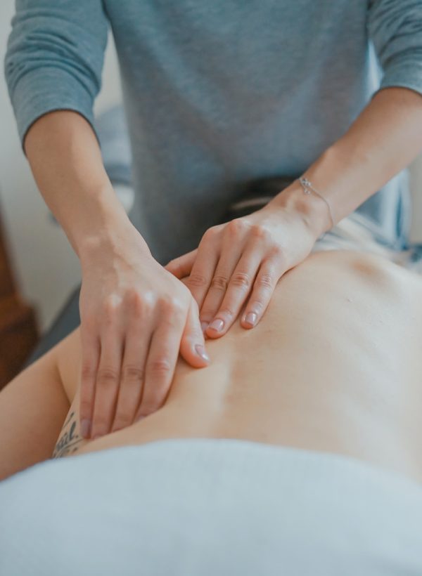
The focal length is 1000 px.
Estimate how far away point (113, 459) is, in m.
0.70
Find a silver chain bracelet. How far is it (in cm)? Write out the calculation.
Pixel: (311, 188)
Opposite edges: (301, 177), (333, 225)
Span in pixels = sqrt((333 - 301)**2 + (225 - 177)**2) = 58 px
Actual span ~ 6.0 cm
Depth = focal length * actual span / span in pixels = 1000 * 6.0 / 58 = 103.4 cm
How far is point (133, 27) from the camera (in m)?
1.12
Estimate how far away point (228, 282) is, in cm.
92.5
